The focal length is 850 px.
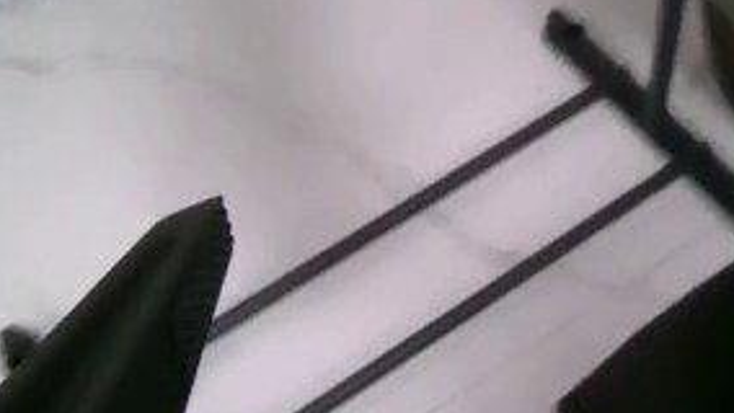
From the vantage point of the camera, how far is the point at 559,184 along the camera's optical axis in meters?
0.940

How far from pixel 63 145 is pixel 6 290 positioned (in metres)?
0.201

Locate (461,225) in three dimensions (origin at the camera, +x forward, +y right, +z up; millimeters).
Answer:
(931, 108, -22)

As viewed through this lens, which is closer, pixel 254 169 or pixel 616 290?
pixel 616 290

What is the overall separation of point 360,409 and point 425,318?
115 millimetres

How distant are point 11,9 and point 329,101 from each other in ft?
1.649

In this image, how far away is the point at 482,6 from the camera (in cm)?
111.6

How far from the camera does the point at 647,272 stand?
2.827ft

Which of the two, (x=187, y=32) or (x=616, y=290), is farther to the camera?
(x=187, y=32)

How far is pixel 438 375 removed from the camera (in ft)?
2.751

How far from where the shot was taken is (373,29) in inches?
44.21

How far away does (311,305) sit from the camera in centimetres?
90.8

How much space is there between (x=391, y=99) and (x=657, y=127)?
0.325m

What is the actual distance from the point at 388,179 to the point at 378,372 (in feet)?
0.795

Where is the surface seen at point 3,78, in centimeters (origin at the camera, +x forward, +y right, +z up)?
(117.6, -46.7, 16.5)

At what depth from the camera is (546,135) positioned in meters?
0.979

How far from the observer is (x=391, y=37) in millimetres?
1109

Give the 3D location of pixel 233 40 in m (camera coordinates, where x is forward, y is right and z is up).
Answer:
(1.153, -0.170, 0.219)

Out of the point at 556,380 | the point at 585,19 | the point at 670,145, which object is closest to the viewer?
the point at 556,380

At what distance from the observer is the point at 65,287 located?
978 mm

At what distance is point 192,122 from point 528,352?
20.28 inches

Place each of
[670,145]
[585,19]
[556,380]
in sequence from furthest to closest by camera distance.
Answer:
1. [585,19]
2. [670,145]
3. [556,380]
